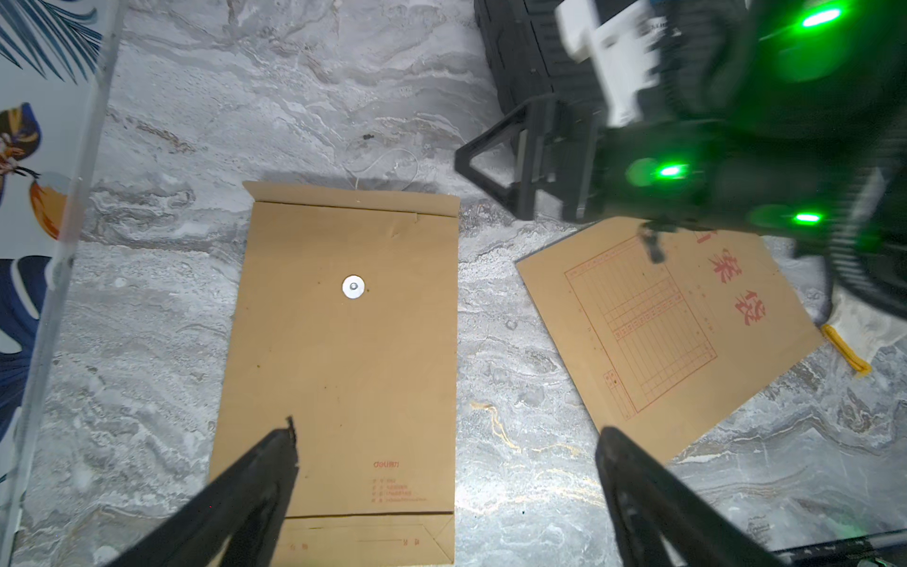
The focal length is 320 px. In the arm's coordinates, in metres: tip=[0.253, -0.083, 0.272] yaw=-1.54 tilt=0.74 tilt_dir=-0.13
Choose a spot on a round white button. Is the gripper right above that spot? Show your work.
Round white button: at (352, 287)
Going straight down, the gripper lands at: (412, 383)
Error right in the picture ≈ -0.069 m
Error up in the picture ≈ 0.097 m
Picture right, in the arm's axes = (cos(yaw), sin(yaw)) = (cos(-1.54), sin(-1.54)) = (0.031, -1.000)
Picture up, in the arm's axes = (-sin(yaw), cos(yaw)) = (1.000, 0.031)
Move = error right * picture right + error up * picture up = -0.069 * (0.031, -1.000) + 0.097 * (1.000, 0.031) = (0.095, 0.072) m
New position = tip + move = (0.253, -0.083) + (0.095, 0.072) = (0.348, -0.011) m
Distance to move = sqrt(0.095^2 + 0.072^2) = 0.119 m
Lined up (within 0.02 m)? 0.119 >= 0.02, so no
